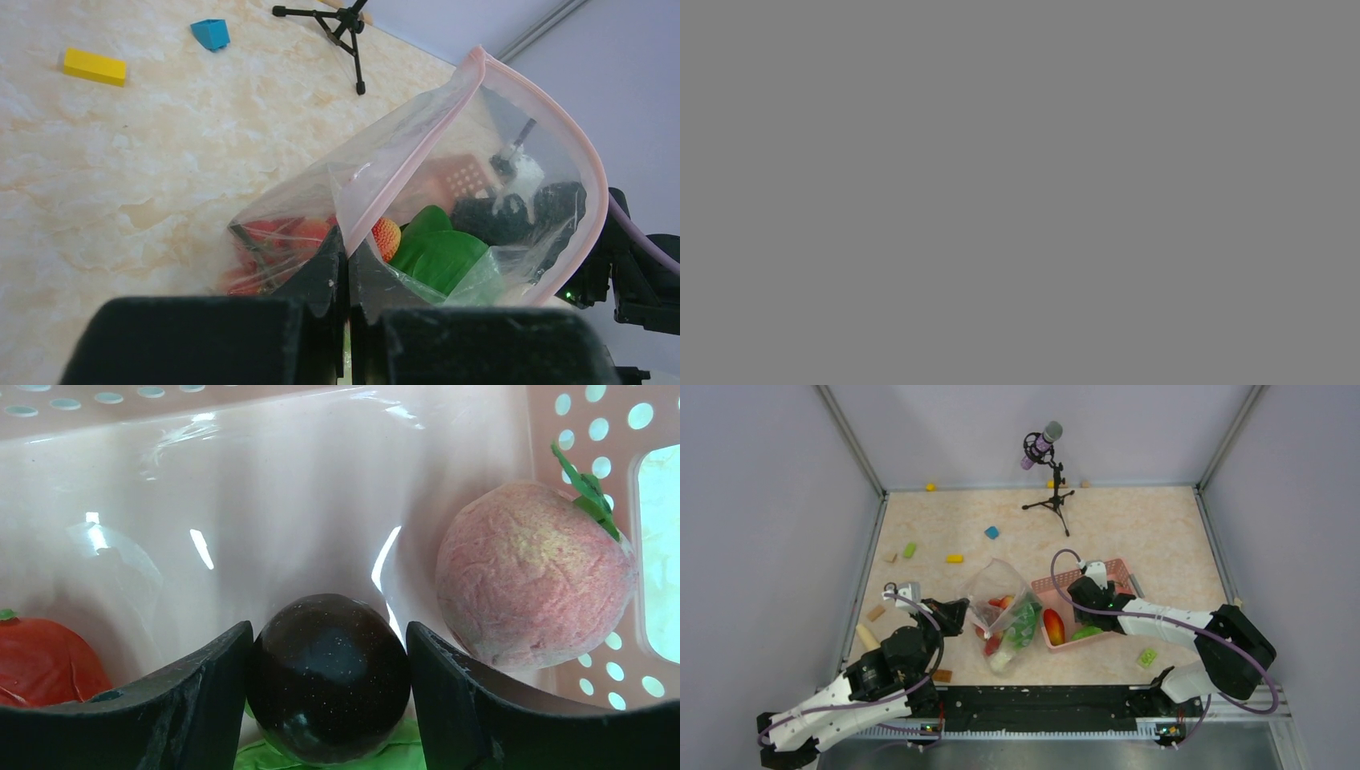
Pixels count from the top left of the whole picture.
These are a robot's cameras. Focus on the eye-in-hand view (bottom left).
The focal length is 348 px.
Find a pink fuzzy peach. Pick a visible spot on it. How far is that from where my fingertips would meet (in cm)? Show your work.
Where the fingertips would meet: pixel (330, 628), depth ≈ 14.9 cm
Pink fuzzy peach: pixel (533, 573), depth ≈ 10.8 cm
Forward = object depth - fingertip depth = 10.8 - 14.9 = -4.1 cm
Right of the fingertips ≈ 6.5 cm
Down from the fingertips ≈ -2.2 cm
Distance = sqrt(forward^2 + right^2 + down^2) = sqrt((-4.1)^2 + 6.5^2 + (-2.2)^2) = 8.0 cm
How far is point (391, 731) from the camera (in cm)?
11.9
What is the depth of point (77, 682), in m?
0.132
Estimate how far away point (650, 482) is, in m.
0.183
